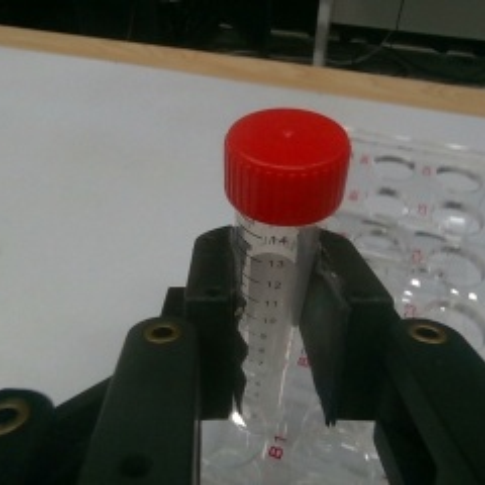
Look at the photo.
Estimate the red-capped tube @ 285,168's real width, not how big it looks in the image.

~0.7 inches

